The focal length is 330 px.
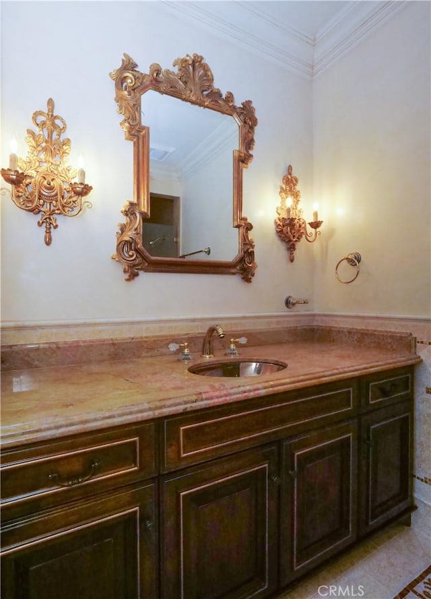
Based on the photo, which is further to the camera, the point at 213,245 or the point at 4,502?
the point at 213,245

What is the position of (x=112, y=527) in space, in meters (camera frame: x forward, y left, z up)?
(0.90, 0.28, -0.61)

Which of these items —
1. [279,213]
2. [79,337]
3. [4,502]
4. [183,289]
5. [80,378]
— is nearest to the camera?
[4,502]

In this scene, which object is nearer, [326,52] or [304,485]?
[304,485]

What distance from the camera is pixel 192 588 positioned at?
103 centimetres

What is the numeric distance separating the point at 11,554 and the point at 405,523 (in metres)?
1.82

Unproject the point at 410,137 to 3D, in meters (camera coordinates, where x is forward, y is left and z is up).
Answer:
(1.74, -1.02, 0.85)

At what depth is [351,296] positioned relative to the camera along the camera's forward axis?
2.05 m

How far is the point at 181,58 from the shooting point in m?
1.73

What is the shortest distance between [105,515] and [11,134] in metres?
1.42

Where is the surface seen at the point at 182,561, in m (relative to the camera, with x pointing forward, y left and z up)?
(1.00, 0.10, -0.79)

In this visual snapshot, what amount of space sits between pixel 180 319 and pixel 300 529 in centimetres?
105

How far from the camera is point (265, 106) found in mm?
2055

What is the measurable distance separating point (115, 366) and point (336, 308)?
143cm

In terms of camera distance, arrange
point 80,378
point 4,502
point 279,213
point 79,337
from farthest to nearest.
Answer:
point 279,213
point 79,337
point 80,378
point 4,502

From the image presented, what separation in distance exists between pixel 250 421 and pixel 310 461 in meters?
0.38

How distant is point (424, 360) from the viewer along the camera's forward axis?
170cm

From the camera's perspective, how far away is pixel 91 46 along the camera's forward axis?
151 centimetres

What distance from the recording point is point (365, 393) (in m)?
1.48

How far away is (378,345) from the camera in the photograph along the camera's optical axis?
1878mm

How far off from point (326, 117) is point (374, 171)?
0.57 meters

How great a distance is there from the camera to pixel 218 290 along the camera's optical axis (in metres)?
1.89

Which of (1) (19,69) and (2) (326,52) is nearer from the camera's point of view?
(1) (19,69)
